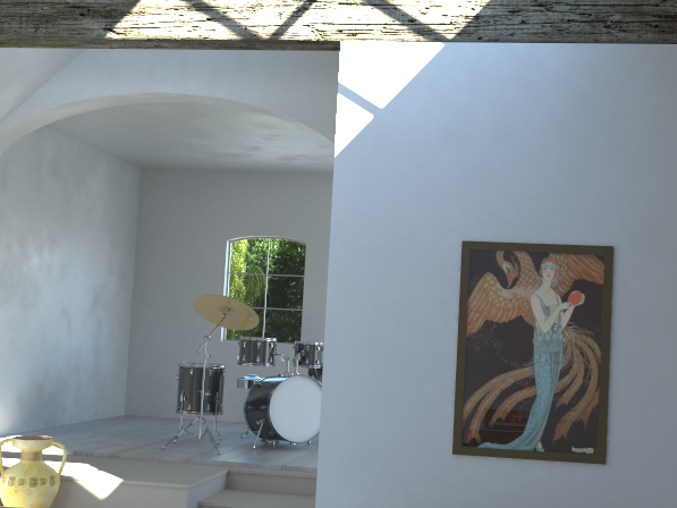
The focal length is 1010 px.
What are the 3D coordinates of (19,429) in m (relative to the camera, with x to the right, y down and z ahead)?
(-3.00, 1.65, 9.67)

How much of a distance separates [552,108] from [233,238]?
24.3ft

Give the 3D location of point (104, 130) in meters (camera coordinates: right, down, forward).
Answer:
(-2.27, -1.20, 9.98)

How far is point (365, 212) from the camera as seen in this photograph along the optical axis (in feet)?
16.6

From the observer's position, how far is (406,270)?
500 centimetres

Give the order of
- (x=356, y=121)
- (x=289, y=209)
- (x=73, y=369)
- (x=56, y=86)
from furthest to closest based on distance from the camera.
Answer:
(x=289, y=209) > (x=73, y=369) > (x=56, y=86) > (x=356, y=121)

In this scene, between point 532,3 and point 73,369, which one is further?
point 73,369

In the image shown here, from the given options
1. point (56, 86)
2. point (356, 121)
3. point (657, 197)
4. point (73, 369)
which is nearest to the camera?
point (657, 197)

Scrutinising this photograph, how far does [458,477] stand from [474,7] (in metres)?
2.35

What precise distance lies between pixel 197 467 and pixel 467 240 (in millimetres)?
3990

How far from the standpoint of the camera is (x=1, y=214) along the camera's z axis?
30.3 feet

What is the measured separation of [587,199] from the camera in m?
4.85

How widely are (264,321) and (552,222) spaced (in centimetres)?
732

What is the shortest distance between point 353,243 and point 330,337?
1.59ft

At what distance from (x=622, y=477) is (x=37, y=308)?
6.76 m

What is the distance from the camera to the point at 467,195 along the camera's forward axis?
497cm

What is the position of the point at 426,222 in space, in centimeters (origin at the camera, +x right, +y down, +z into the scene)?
(44, -16, 500)

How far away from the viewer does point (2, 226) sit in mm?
9262

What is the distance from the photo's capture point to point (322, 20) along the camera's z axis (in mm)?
5215

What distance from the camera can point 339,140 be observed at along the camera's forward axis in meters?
5.13

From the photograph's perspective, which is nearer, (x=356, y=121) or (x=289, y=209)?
(x=356, y=121)

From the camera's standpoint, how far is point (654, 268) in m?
4.76

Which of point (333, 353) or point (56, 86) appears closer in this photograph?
point (333, 353)
